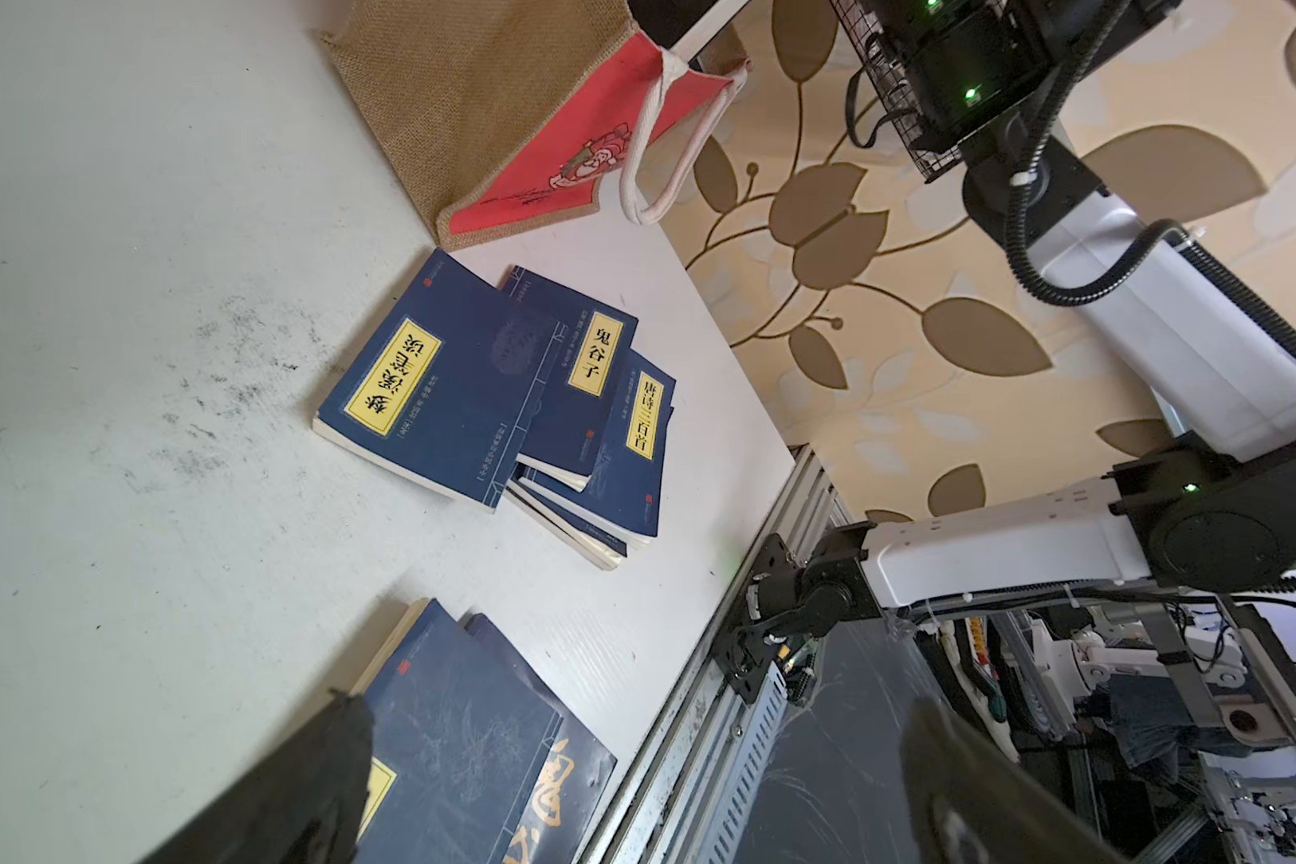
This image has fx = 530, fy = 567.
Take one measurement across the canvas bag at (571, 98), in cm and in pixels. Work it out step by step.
True size ≈ 32.7 cm
Edge pixels: (353, 98), (733, 98)
Apparent size = 733 - 353 = 380 px
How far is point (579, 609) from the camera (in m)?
0.44
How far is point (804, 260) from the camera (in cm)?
73.8
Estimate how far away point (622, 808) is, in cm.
40.2
